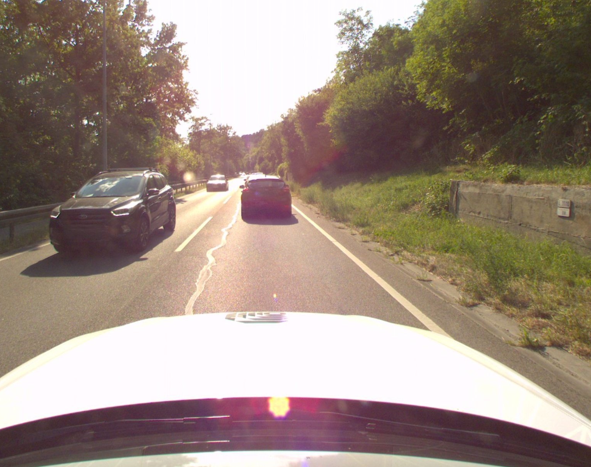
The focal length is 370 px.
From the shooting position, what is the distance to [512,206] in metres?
7.52

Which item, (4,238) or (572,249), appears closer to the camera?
(572,249)

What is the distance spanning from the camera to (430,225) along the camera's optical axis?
30.5 ft

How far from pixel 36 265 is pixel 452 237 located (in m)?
7.34

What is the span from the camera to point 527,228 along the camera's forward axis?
7140 millimetres

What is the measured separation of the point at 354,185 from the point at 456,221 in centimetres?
1107

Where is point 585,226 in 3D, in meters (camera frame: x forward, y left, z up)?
(5.99, -4.12, 0.16)

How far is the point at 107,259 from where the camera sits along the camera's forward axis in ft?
22.1

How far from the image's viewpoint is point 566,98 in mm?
9434

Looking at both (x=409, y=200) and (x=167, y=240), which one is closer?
(x=167, y=240)

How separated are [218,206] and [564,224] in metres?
13.6

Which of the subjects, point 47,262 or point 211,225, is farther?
point 211,225

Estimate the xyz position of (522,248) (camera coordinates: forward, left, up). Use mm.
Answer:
(6532, -3543, -176)

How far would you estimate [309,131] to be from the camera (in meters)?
29.1

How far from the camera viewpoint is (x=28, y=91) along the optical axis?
55.5 ft

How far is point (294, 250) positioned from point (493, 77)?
8.43 m

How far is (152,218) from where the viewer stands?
899 centimetres

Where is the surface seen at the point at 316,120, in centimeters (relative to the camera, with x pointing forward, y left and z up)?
(2879, -158, 879)

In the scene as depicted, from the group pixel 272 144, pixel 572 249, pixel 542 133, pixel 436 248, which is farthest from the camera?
pixel 272 144

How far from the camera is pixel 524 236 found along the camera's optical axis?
700 cm

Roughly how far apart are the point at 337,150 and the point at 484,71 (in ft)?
48.0

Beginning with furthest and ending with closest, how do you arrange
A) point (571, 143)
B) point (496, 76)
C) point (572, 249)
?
point (496, 76), point (571, 143), point (572, 249)

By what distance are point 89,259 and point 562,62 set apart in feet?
37.4
